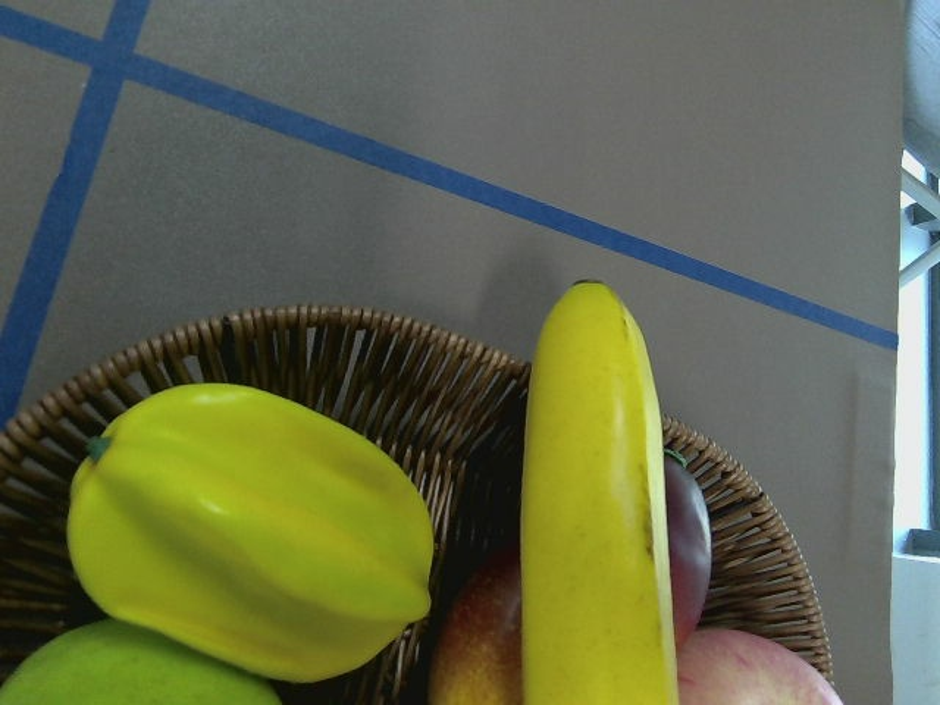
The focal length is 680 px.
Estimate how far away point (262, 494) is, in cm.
16.7
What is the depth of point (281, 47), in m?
0.253
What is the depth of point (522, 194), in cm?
28.8
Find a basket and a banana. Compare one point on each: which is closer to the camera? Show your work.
Basket: pixel (438, 397), depth ≈ 23.4 cm
Banana: pixel (598, 646), depth ≈ 16.1 cm
Compare the depths: 16.1 < 23.4
Closer: banana
